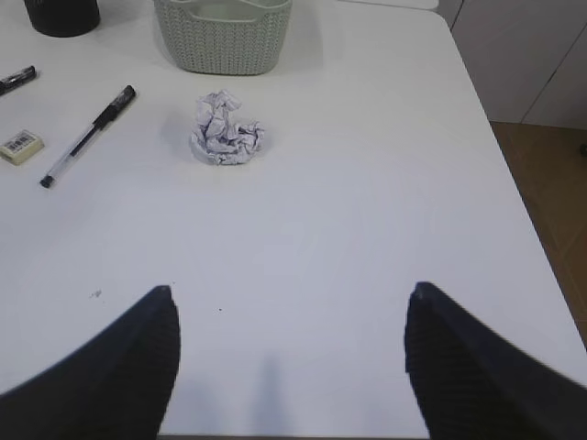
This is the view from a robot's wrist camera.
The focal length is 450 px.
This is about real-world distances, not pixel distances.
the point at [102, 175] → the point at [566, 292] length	1281 mm
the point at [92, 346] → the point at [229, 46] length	453 mm
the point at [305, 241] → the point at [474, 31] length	1224 mm
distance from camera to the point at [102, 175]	419 mm
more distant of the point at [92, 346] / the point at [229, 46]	the point at [229, 46]
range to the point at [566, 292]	1257 mm
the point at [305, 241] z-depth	397 mm
